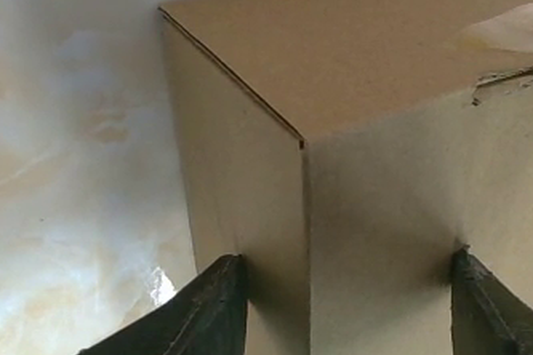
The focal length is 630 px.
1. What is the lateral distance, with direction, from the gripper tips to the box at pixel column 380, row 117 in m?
Probably 0.005 m right.
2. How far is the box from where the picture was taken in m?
Estimated at 0.101 m.
